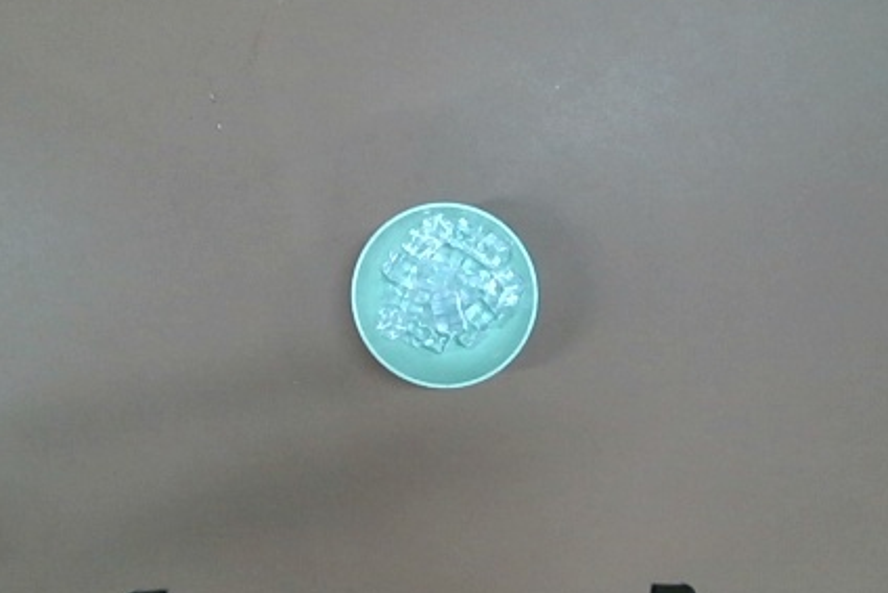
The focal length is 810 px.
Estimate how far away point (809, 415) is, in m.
0.633
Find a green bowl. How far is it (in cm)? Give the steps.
Location: (367, 313)
Opposite edges: (350, 296), (539, 296)
Apparent size = 539 - 350 = 189 px
Actual size: about 13.9 cm
Distance = focal length * actual size / apparent size = 810 * 13.9 / 189 = 59.6 cm
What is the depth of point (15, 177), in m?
0.641
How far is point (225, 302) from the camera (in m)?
0.645
